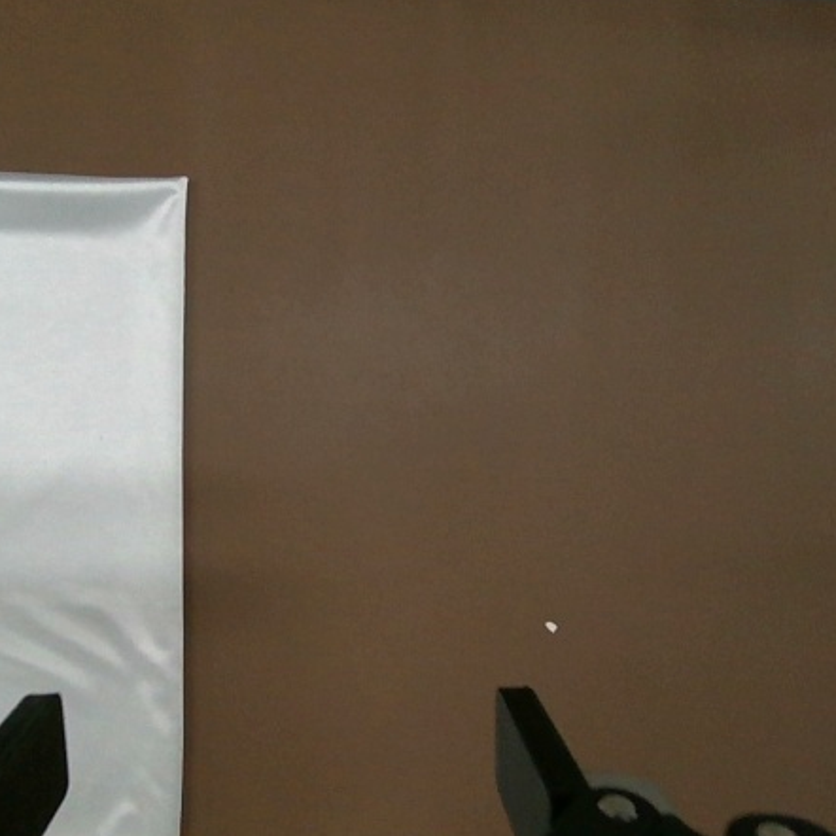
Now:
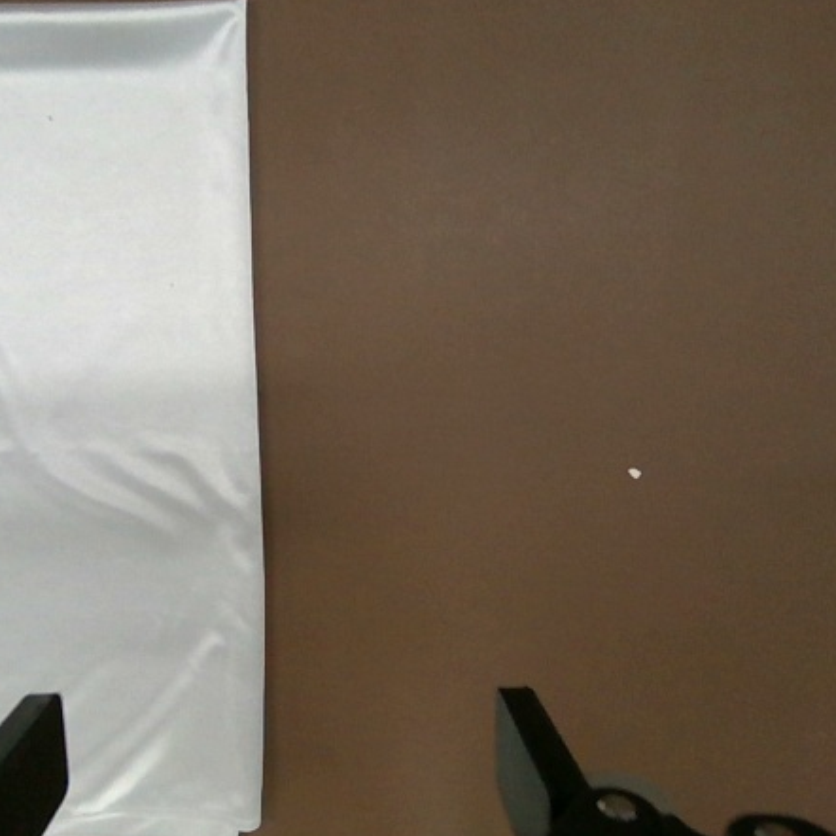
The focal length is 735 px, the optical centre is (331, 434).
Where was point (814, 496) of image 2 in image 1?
[716, 648]
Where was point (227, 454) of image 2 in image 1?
[150, 609]
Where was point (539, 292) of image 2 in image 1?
[458, 453]
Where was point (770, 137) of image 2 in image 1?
[657, 320]
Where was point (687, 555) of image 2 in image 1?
[604, 707]
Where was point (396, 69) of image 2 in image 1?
[325, 247]
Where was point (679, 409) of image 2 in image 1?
[590, 565]
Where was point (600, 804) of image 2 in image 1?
on the gripper
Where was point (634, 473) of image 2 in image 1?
[551, 627]
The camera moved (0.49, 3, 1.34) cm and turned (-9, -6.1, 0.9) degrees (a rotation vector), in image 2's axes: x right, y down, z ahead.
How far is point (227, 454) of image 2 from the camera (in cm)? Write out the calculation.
Match in image 1: (150, 609)
Lens distortion: small
Corrected for the turn = (150, 609) rotated by (9, 6.1, -0.9) degrees = (236, 490)
Parallax in y = 490 - 454 = 36 px
Pixels from centre = 490 - 434 = 56 px
Depth = (focal length × move down - pixels from centre × move ahead) / parallax = (735 × 3 - 56 × 1.34) / 36 = (2205 - 75.04) / 36 = 2129.96 / 36 = 59.2 cm
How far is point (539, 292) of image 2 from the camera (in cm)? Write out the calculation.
Match in image 1: (458, 453)
Lens distortion: small
Corrected for the turn = (458, 453) rotated by (9, 6.1, -0.9) degrees = (541, 333)
Parallax in y = 333 - 292 = 41 px
Pixels from centre = 333 - 434 = -101 px
Depth = (focal length × move down - pixels from centre × move ahead) / parallax = (735 × 3 - (-101) × 1.34) / 41 = (2205 - (-135.34)) / 41 = 2340.34 / 41 = 57.1 cm
